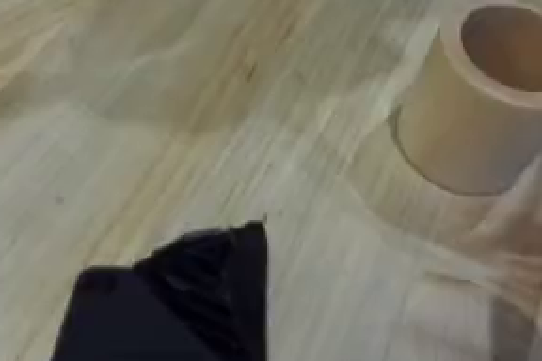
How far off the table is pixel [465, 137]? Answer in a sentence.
Its height is 3.1cm.
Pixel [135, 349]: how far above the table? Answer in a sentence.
Its height is 14.8cm.
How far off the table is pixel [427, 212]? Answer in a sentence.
Its height is 0.0cm.
